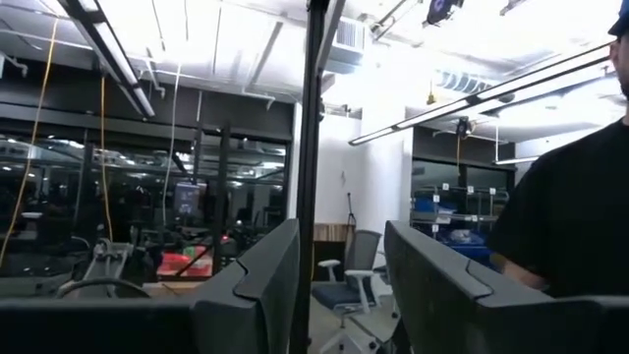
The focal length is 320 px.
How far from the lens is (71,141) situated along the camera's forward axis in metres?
4.188

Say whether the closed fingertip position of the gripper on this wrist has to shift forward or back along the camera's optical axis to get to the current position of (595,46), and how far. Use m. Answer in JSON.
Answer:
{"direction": "forward", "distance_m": 1.644}

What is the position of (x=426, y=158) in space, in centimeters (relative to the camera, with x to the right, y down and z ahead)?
(197.8, -38.4, 574.8)

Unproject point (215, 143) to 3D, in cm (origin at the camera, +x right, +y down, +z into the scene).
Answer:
(-153.3, -56.2, 483.9)

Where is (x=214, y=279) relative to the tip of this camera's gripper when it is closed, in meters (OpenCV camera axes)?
(-0.031, 0.001, -0.045)

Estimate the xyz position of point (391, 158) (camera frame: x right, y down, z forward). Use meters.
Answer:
(1.157, -0.327, 4.914)

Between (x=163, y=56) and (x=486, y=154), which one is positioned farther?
(x=486, y=154)

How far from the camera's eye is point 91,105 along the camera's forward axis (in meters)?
4.313

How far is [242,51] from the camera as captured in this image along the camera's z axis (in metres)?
3.750

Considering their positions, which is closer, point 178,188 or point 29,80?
point 178,188

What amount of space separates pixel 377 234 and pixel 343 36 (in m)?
1.853

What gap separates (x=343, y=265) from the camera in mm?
3233

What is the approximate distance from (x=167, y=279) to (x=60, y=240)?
3.112m

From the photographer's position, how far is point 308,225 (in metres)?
0.738

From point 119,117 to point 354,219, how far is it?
3784mm

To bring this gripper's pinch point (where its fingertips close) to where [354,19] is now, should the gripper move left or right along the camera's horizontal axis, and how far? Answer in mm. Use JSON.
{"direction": "right", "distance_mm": 341}

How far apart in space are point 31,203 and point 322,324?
3882mm

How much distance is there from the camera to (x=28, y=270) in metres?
3.815

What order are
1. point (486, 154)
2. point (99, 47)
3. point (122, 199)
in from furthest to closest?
1. point (486, 154)
2. point (122, 199)
3. point (99, 47)

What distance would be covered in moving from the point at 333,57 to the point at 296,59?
1036 mm

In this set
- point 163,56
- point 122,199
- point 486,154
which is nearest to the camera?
point 163,56

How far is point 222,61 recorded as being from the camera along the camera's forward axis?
398.8cm

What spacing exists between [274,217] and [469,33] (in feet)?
11.832

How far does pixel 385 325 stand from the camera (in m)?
3.564

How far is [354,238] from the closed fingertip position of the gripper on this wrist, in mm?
3207

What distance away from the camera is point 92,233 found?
4.081 meters

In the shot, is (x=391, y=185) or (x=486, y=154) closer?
(x=391, y=185)
